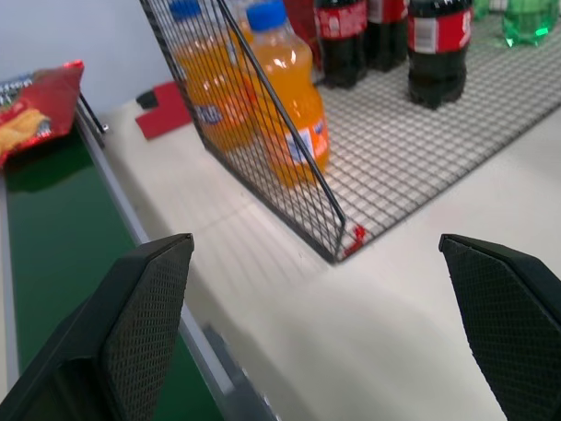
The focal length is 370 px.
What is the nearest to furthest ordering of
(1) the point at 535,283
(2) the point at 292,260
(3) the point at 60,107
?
(1) the point at 535,283, (2) the point at 292,260, (3) the point at 60,107

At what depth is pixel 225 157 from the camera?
416mm

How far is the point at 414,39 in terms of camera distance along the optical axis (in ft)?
1.189

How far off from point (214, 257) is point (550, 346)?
277 millimetres

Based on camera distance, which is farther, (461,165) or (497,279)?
(461,165)

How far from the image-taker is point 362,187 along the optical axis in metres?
0.339

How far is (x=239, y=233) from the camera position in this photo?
1.088 ft

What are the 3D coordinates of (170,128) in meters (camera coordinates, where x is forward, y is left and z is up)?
(0.519, 0.156, 0.117)

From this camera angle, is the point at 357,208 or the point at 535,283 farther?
the point at 357,208

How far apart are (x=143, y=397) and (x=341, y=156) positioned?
34.1 cm

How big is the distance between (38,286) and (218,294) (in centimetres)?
12.1

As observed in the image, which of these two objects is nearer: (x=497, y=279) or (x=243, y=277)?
(x=497, y=279)

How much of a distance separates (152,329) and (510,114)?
416 mm

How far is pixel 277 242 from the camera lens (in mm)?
314

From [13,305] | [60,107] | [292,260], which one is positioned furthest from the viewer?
[60,107]

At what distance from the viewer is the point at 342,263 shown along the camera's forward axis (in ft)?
0.922

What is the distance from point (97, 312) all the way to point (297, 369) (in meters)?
0.191

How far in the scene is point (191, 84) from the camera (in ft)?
1.234

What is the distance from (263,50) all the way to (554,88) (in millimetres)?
321

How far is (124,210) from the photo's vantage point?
0.851ft

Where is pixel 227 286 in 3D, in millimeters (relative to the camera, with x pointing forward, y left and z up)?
(290, 42, -61)

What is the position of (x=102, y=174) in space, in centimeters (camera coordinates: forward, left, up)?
(31.1, 15.2, 3.1)

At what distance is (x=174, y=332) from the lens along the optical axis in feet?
0.281
